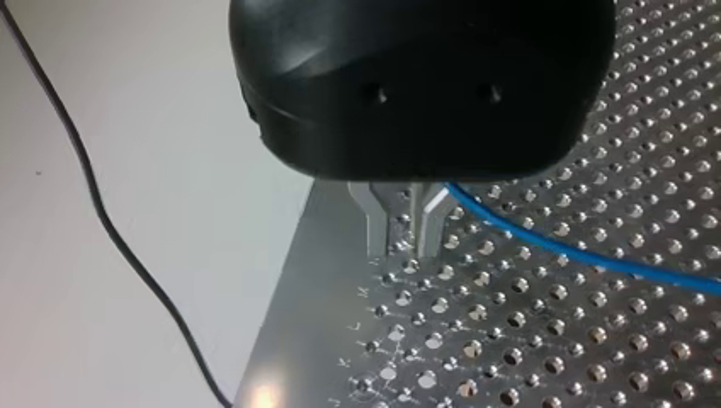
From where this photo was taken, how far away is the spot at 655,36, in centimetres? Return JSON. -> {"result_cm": 37.4}
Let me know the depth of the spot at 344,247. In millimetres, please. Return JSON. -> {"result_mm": 301}
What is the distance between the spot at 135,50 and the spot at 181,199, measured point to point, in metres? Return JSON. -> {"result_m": 0.158}
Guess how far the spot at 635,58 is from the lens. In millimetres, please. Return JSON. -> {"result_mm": 364}
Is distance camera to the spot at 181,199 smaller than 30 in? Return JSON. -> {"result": true}
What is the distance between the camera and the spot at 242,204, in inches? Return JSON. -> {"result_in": 12.7}
